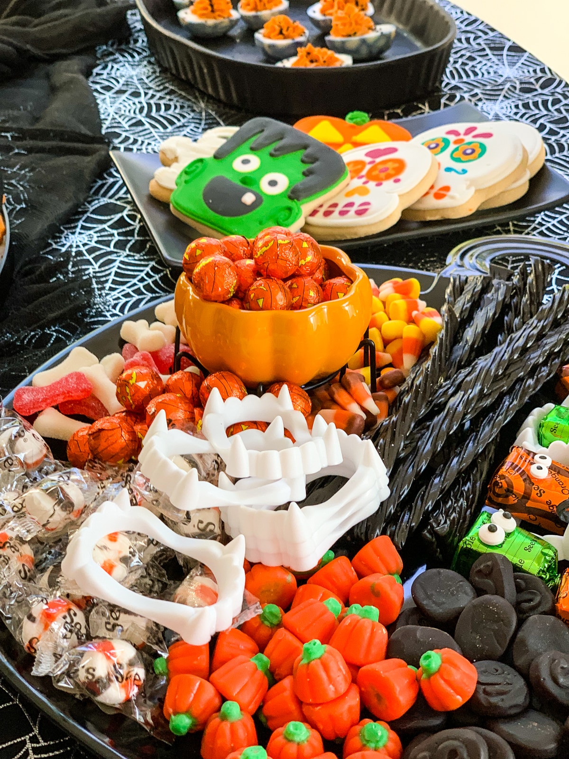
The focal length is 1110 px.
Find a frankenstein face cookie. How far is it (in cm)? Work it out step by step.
Position in the image: (258, 181)
Endpoints: (170, 206), (341, 157)
Span in the image = sqrt((341 - 170)^2 + (206 - 157)^2) = 178 px
Real span: about 10.7 cm
Depth = focal length * real span / span in the image = 1110 * 10.7 / 178 = 66.7 cm
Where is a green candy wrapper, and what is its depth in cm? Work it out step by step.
Position in the image: (512, 550)
Endpoints: (459, 542), (556, 561)
Span in the image = sqrt((556 - 459)^2 + (561 - 542)^2) = 99 px
Real span: about 4.1 cm
Depth = focal length * real span / span in the image = 1110 * 4.1 / 99 = 46.0 cm
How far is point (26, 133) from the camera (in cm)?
81.6
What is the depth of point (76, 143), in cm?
79.7
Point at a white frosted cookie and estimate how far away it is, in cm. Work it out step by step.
Position in the image: (375, 190)
Endpoints: (313, 236), (426, 150)
Span in the image = sqrt((426 - 313)^2 + (236 - 150)^2) = 142 px
Real span: about 8.7 cm
Depth = focal length * real span / span in the image = 1110 * 8.7 / 142 = 68.0 cm
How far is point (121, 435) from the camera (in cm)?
50.4
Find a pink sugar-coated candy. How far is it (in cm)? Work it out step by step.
Position in the image: (51, 394)
Endpoints: (13, 405), (89, 383)
Span in the image = sqrt((89 - 13)^2 + (405 - 383)^2) = 79 px
Real span: about 3.8 cm
Depth = focal length * real span / span in the image = 1110 * 3.8 / 79 = 53.4 cm
